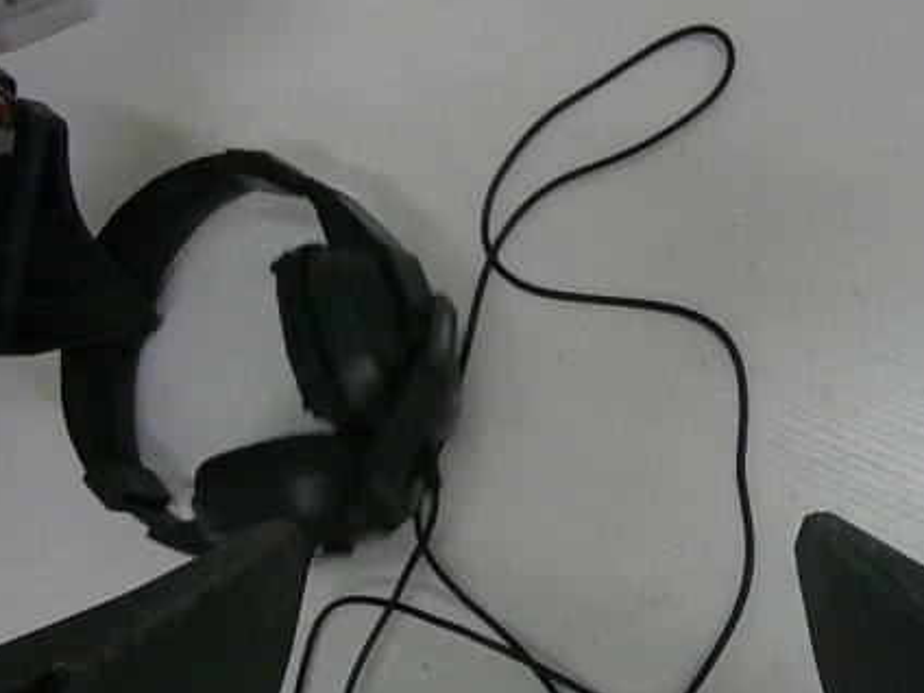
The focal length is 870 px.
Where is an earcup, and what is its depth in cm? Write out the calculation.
Pixel: (293, 478)
Opposite edges: (195, 492), (365, 492)
Size in pixels = 365 - 195 = 170 px
Physical size ≈ 6.7 cm
Depth = focal length * physical size / size in pixels = 870 * 6.7 / 170 = 34.3 cm
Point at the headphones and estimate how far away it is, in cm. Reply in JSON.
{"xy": [369, 332], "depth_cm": 32.3}
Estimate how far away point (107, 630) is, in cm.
9.4
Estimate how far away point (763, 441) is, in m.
0.341
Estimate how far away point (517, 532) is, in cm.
35.9
